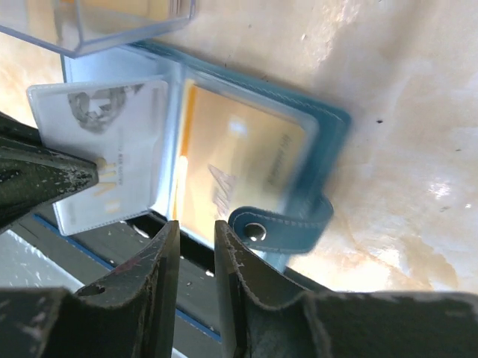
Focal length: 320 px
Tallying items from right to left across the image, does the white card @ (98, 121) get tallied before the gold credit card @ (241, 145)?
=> No.
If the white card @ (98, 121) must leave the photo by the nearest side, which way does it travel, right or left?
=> Left.
